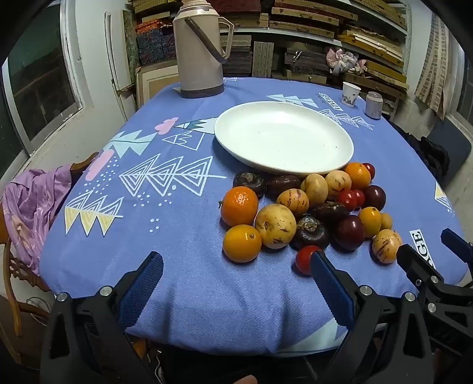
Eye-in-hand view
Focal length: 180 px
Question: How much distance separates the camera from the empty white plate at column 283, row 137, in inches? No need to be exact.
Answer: It's 13 inches away.

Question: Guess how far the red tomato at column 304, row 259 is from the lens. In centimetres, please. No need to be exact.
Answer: Somewhere near 16 centimetres.

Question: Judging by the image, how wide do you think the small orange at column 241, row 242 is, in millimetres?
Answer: Around 37 millimetres across.

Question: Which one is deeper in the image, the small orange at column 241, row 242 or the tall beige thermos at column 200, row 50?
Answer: The tall beige thermos, it's more distant.

